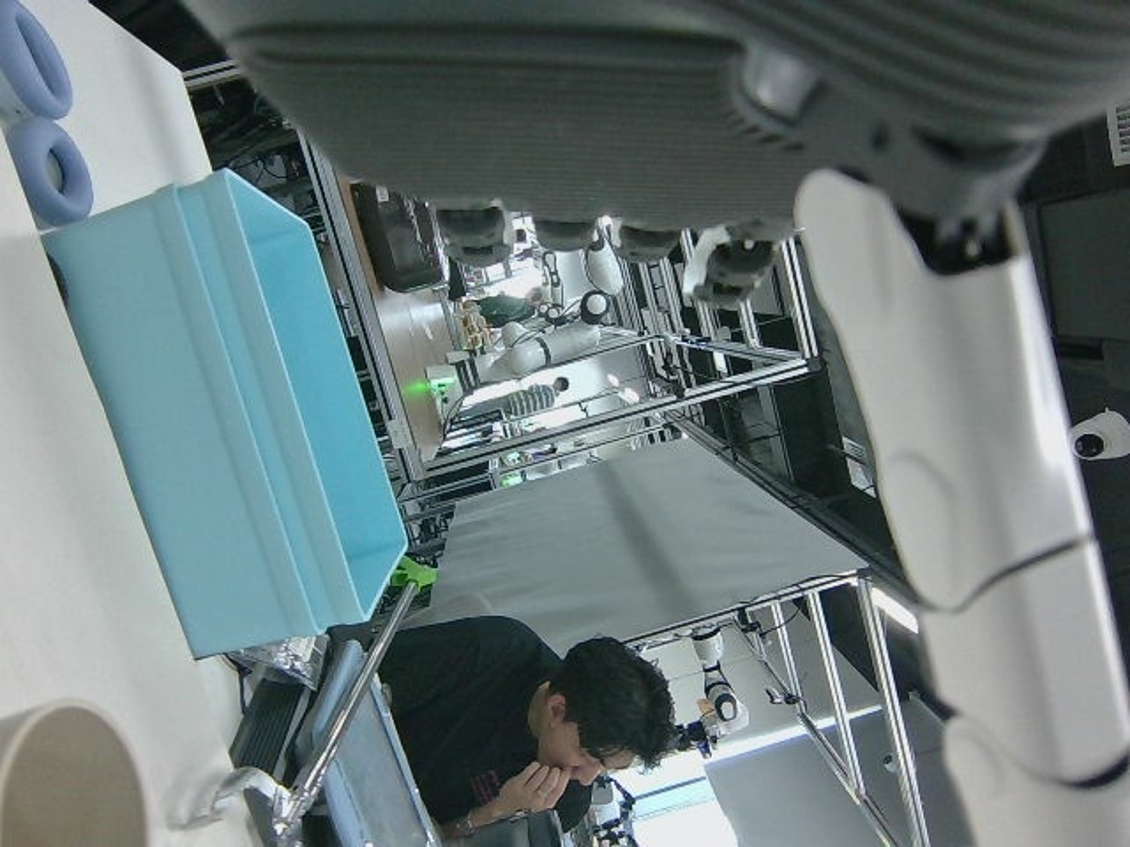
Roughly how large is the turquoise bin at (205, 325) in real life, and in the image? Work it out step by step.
True size: about 30.8 cm
Opposite edges: (161, 191), (314, 633)
Size in the image = sqrt((314 - 161)^2 + (633 - 191)^2) = 468 px
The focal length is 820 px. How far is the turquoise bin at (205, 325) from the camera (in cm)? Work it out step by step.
Distance = focal length * true size / size in the image = 820 * 30.8 / 468 = 54.0 cm
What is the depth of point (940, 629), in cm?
8.6
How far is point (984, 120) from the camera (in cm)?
6.3
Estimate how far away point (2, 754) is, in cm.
22.6
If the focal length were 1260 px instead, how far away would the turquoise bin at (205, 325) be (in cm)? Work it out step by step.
Distance = focal length * true size / size in the image = 1260 * 30.8 / 468 = 82.9 cm
